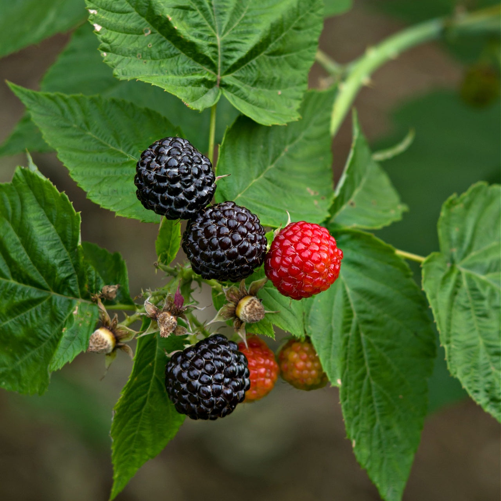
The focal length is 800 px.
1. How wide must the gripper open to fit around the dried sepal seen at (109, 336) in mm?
8 mm
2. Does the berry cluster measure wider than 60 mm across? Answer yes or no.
No
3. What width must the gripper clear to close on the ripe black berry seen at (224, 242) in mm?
13 mm
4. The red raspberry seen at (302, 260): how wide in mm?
12 mm
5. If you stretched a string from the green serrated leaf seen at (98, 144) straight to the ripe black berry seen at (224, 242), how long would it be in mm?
33 mm
